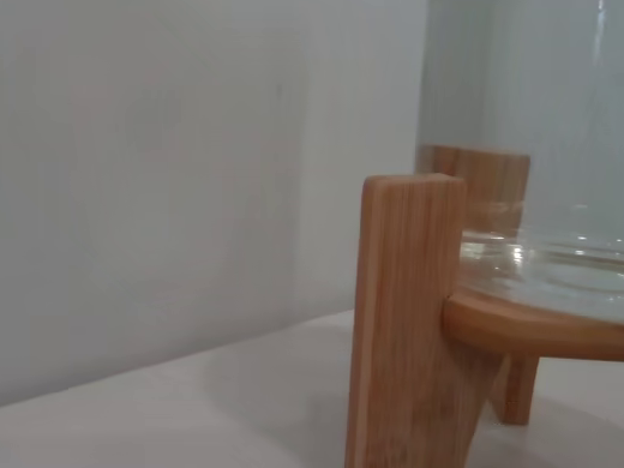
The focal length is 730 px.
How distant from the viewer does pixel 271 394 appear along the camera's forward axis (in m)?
0.41

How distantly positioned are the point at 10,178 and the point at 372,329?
0.673ft

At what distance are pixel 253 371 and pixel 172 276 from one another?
0.245 feet

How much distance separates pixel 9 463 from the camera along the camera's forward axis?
332mm

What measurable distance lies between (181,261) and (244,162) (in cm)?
7.2

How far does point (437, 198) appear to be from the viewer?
238mm

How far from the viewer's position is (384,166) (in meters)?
0.56

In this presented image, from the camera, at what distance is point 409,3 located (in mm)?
538

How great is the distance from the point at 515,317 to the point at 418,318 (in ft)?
0.10

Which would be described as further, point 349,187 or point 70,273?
point 349,187

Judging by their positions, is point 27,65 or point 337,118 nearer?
point 27,65

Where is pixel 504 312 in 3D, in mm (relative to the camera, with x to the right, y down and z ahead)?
(64, 26, 246)

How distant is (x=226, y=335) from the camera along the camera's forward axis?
1.562ft

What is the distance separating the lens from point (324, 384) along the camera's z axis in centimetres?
42.8

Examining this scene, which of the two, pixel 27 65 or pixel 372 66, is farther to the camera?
pixel 372 66

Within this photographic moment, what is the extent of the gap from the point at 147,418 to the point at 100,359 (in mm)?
57

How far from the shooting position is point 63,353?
1.302 ft

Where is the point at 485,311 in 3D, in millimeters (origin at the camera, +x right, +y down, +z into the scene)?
(58, 26, 246)

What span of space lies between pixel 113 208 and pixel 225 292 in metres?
0.10

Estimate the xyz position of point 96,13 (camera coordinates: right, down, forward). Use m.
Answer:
(-0.104, -0.107, 0.353)

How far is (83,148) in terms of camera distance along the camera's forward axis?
36.8cm
